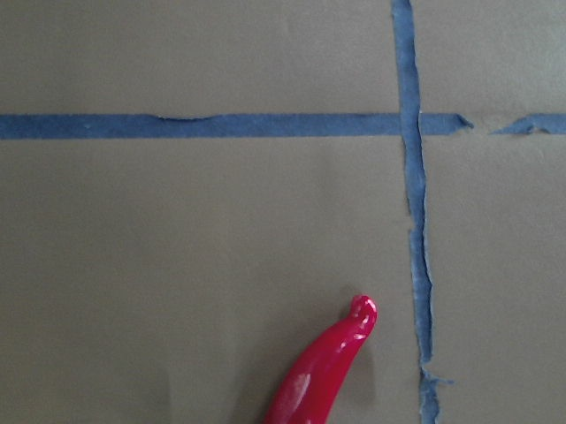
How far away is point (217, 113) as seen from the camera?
17.1 centimetres

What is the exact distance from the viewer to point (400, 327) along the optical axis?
0.18 metres

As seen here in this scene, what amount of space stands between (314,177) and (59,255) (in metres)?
0.10

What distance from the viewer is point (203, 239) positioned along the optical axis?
166mm

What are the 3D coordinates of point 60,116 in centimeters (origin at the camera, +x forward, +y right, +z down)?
(16.1, -8.7, -3.9)

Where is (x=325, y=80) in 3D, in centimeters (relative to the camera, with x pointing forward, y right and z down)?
(17.9, 1.8, -5.8)

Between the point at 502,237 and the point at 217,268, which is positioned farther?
the point at 502,237

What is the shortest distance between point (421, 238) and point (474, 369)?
0.204 ft

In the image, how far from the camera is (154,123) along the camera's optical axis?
16.7 cm

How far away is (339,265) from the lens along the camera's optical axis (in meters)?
0.17

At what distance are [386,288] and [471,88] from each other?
100 millimetres

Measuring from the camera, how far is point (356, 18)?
0.18m

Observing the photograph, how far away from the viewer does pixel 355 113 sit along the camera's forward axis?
0.590ft

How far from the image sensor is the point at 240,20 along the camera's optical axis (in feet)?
0.57

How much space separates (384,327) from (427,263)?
33 mm

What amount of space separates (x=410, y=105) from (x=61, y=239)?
156 millimetres

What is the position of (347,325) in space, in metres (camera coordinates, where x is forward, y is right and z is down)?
(0.162, 0.025, 0.044)

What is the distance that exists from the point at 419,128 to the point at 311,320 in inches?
3.82

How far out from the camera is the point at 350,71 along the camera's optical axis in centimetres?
18.1

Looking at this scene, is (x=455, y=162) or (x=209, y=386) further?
(x=455, y=162)
